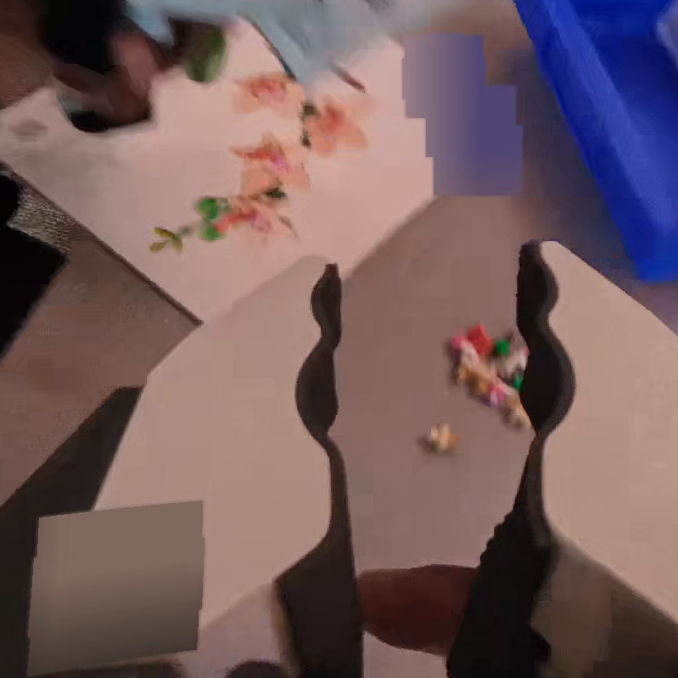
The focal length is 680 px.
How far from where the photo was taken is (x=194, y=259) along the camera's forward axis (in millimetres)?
305

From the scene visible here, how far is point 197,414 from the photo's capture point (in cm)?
9.1

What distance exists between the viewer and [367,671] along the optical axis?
229mm

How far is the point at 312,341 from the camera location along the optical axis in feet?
0.334

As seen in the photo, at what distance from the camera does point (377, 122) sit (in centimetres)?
35.2
